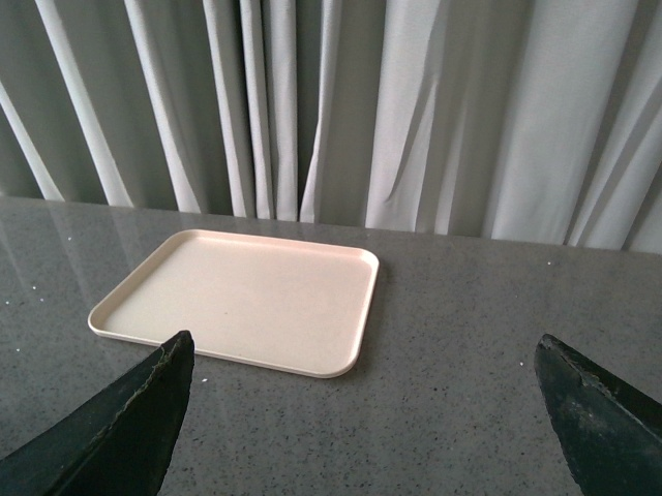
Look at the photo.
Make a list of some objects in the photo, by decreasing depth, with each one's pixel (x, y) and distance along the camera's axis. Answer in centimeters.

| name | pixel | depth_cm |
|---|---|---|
| gray curtain | [528, 120] | 50.3 |
| beige plastic tray | [277, 304] | 48.7 |

